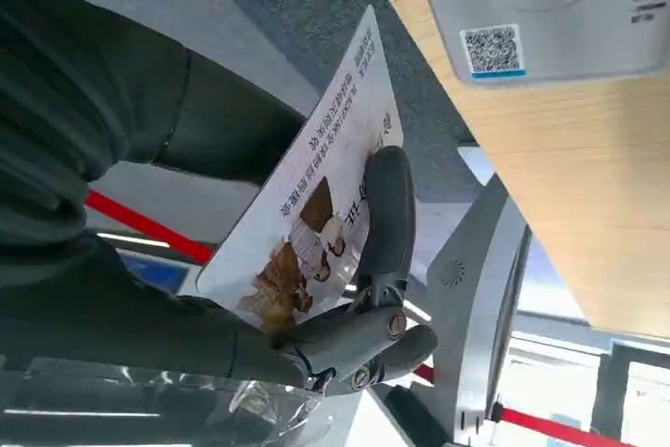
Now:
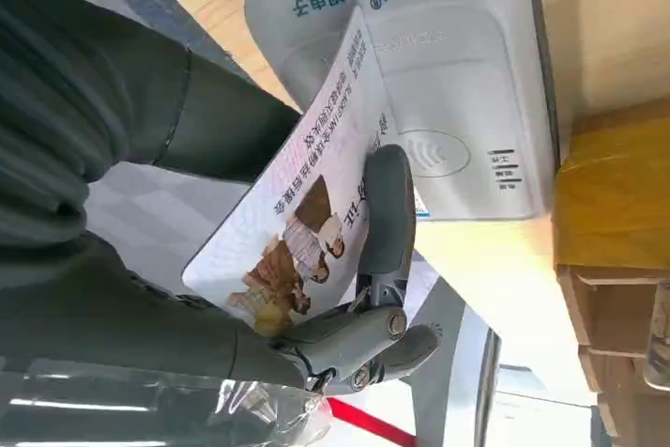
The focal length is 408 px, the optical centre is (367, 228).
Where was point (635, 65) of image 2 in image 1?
out of view
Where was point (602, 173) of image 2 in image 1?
out of view
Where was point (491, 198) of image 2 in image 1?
[610, 40]
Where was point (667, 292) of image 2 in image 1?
out of view
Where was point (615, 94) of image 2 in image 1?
out of view
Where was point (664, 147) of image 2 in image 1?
out of view
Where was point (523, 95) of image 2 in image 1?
out of view
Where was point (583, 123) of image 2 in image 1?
out of view
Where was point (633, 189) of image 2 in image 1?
out of view
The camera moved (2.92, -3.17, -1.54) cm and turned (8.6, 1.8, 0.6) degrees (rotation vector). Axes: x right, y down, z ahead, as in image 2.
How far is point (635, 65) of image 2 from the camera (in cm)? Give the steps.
Same point in image 1: out of view, so can't triangulate
Depth ≈ 13.1 cm
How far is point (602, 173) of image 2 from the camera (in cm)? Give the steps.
Same point in image 1: out of view, so can't triangulate
Depth ≈ 13.3 cm
